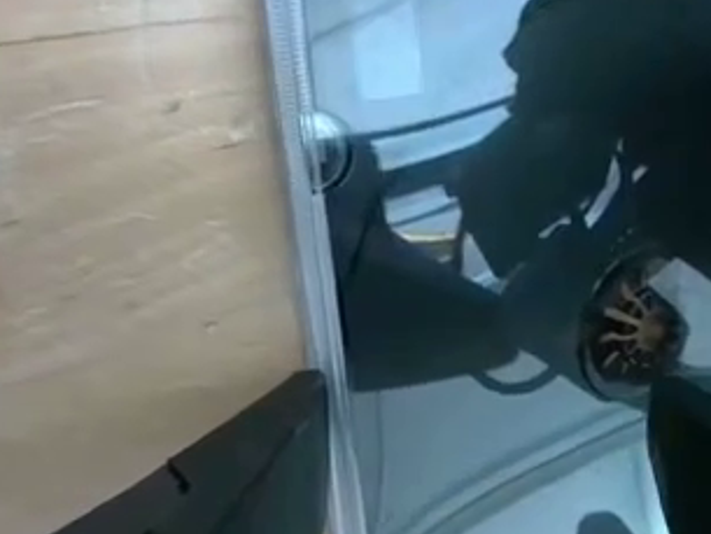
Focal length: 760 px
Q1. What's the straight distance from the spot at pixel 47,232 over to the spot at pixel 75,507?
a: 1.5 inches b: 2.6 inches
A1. a

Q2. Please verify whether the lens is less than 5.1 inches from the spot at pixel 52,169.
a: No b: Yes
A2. b

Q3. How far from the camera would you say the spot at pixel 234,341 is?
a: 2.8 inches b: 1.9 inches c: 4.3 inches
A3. c

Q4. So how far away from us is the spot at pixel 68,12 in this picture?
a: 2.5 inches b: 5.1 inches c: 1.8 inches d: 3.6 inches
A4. d

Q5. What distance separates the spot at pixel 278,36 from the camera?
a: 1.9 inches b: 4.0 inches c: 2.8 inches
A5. b

